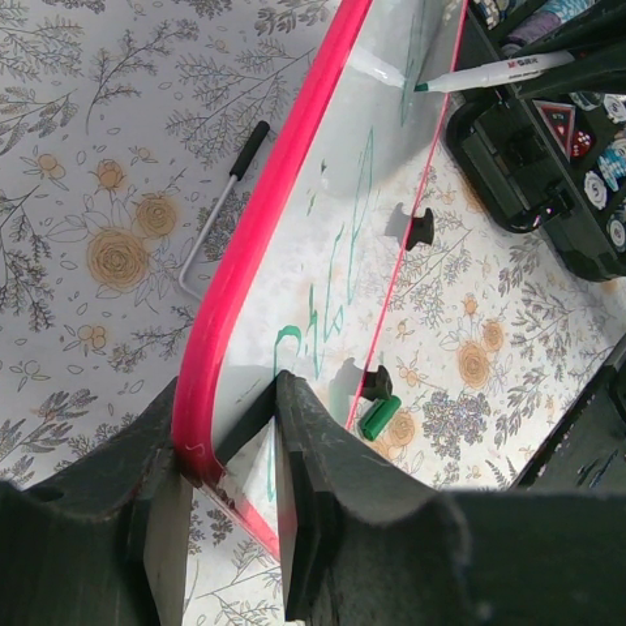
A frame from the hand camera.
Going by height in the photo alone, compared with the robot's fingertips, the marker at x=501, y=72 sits higher.
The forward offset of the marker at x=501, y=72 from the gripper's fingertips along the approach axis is 17.6 centimetres.
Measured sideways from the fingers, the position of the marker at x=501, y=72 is 12.1 centimetres to the right.
